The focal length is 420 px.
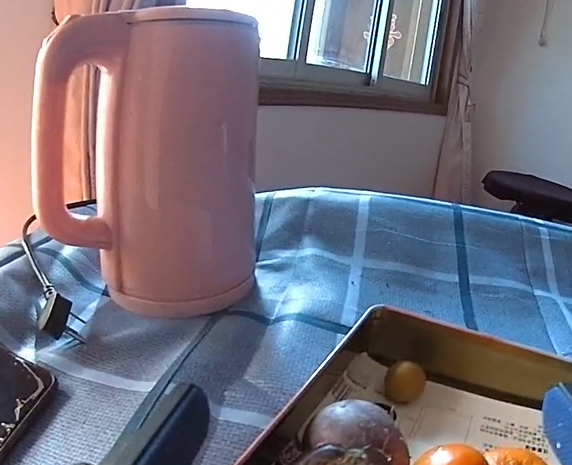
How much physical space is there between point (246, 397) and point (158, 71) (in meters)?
0.217

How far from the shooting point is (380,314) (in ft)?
0.835

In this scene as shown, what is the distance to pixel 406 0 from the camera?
187.0cm

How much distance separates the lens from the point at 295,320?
0.308 meters

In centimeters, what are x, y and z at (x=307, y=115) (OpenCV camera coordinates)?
(6.6, -41.8, 145.4)

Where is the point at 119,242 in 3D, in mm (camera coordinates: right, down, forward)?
(-128, 5, 301)

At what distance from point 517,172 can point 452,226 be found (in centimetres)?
224.6

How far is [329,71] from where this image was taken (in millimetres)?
1544

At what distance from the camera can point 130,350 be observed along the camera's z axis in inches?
10.35

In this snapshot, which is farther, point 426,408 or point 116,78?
point 116,78

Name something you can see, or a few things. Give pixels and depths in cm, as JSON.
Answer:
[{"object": "pink kettle", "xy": [161, 170], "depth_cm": 28.8}, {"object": "metal tray", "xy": [494, 361], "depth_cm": 22.5}]

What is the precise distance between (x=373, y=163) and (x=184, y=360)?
5.650 feet

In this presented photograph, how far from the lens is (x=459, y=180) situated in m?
2.286

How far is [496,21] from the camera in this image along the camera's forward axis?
2139 mm

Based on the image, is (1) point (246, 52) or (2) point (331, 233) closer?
(1) point (246, 52)

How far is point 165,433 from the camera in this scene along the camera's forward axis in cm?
8.8

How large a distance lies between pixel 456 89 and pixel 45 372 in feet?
7.991

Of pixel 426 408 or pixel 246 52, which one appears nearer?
pixel 426 408
